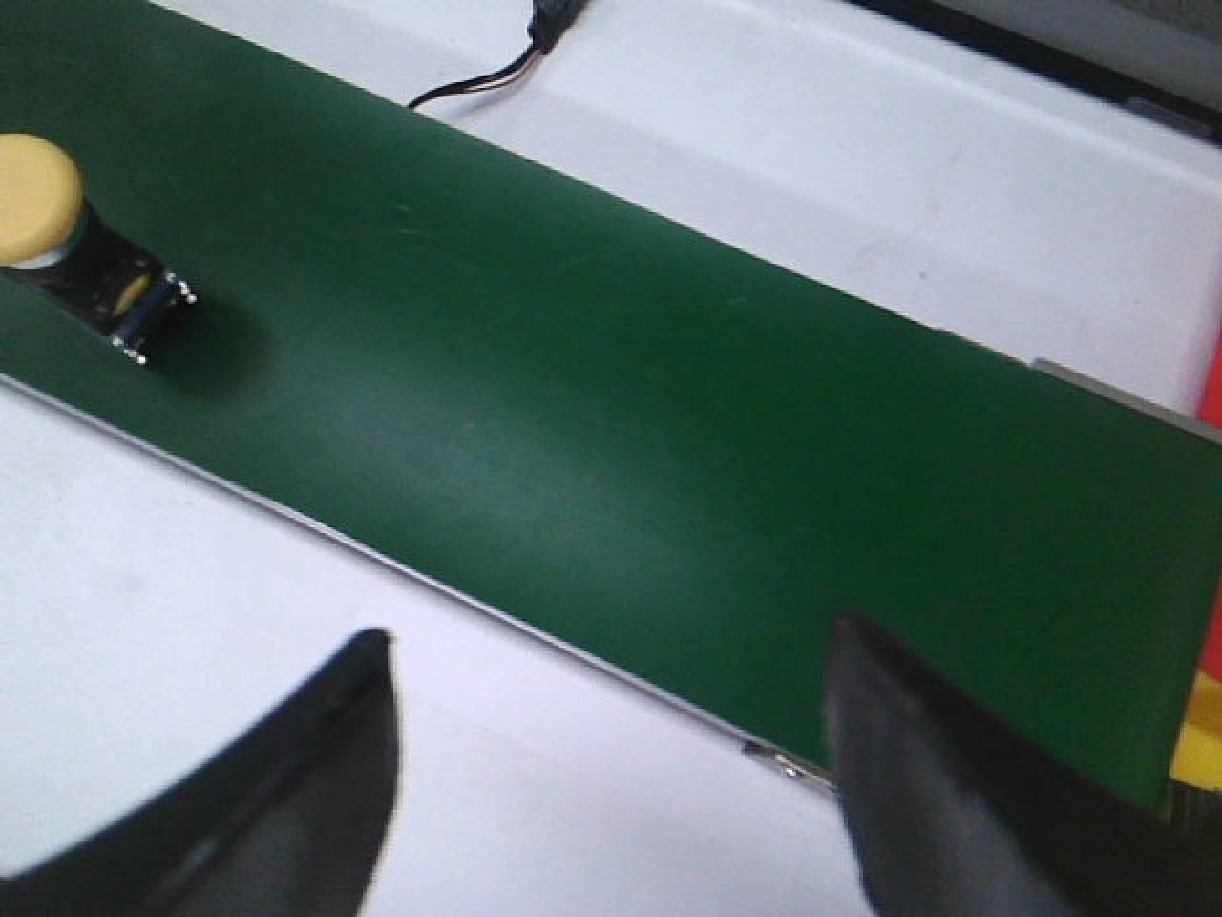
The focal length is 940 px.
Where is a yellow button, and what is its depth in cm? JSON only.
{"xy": [41, 176], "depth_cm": 24.5}
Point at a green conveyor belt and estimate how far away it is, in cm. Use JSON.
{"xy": [673, 449], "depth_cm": 30.5}
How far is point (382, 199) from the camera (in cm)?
33.3
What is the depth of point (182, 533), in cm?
37.1
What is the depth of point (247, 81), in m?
0.348
